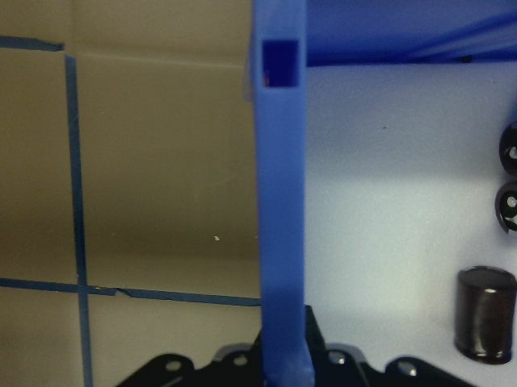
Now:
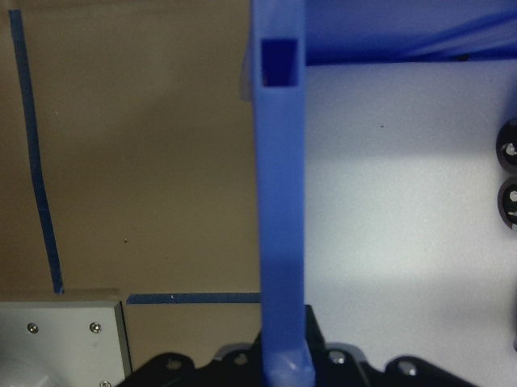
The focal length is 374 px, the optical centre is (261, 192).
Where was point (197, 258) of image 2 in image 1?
out of view
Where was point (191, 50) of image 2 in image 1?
out of view
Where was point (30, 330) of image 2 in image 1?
out of view
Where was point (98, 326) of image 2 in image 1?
out of view
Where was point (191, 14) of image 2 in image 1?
out of view
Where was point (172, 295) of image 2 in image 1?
out of view
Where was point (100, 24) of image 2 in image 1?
out of view
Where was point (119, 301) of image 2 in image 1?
out of view
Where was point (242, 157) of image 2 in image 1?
out of view
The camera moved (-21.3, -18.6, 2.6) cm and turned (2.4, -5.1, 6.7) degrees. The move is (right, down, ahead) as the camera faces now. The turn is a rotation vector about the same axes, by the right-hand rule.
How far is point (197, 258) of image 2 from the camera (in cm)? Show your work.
Match in image 1: out of view, so can't triangulate
Depth by eye ≈ 32.5 cm
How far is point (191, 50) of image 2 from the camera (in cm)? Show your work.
Match in image 1: out of view, so can't triangulate
Depth by eye ≈ 29.0 cm
